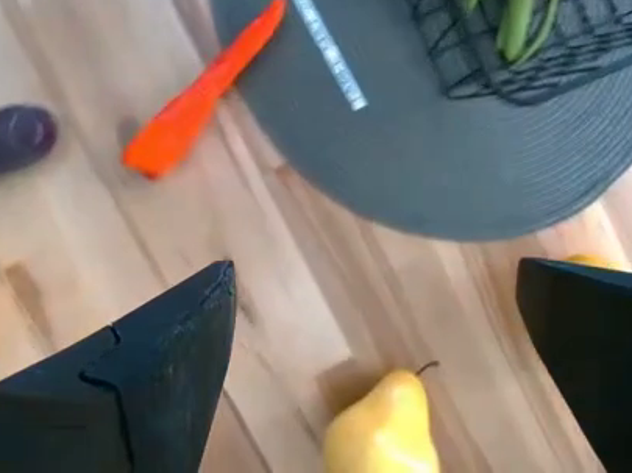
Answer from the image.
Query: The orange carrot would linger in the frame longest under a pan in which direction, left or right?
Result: left
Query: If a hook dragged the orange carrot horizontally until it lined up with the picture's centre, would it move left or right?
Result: right
